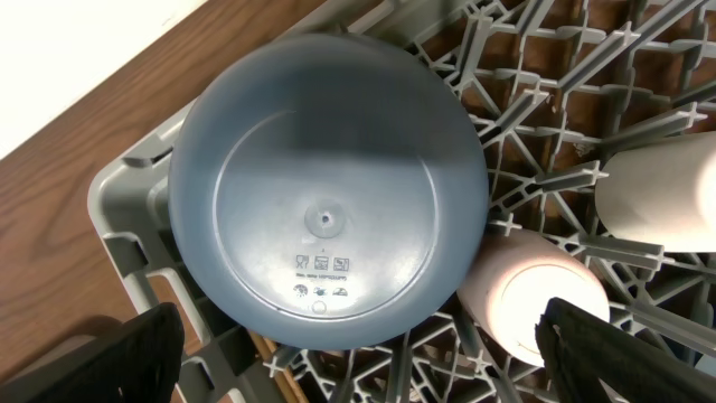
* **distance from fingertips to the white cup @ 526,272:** 12.0 cm.
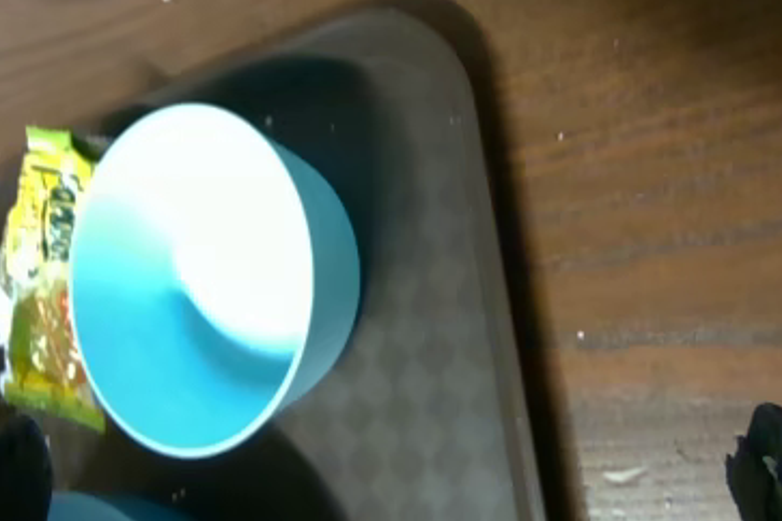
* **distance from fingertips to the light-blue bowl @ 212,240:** 21.2 cm.
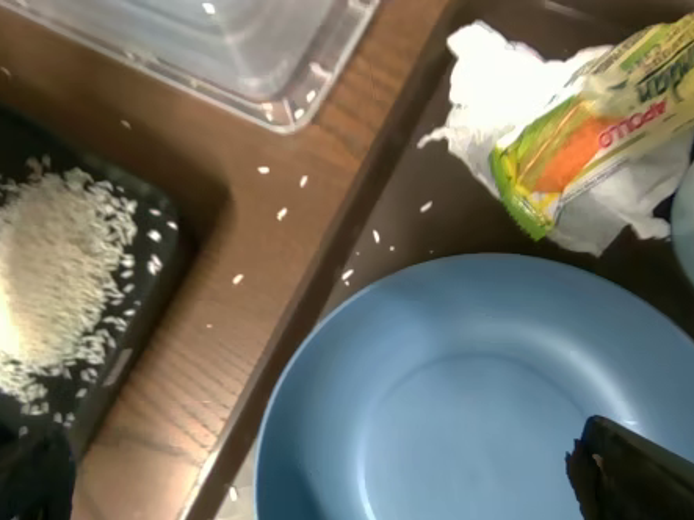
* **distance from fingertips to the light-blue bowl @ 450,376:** 17.8 cm.
